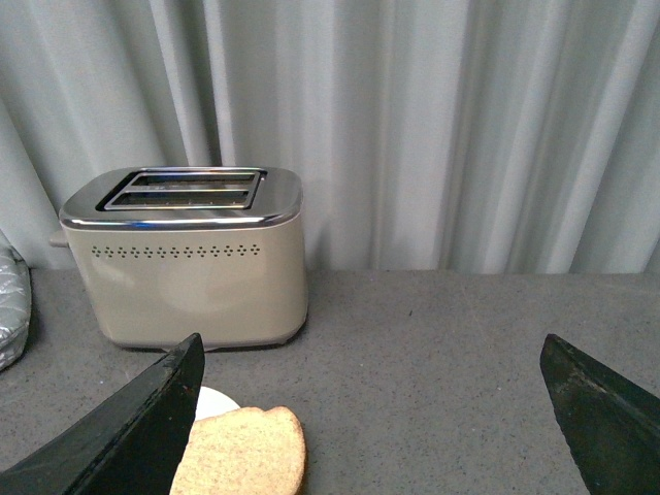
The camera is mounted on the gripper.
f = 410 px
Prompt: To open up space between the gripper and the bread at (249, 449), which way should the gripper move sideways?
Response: Right.

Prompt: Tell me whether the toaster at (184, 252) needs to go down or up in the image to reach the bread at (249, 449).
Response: Down.

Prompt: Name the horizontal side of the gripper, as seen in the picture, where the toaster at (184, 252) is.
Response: Left.

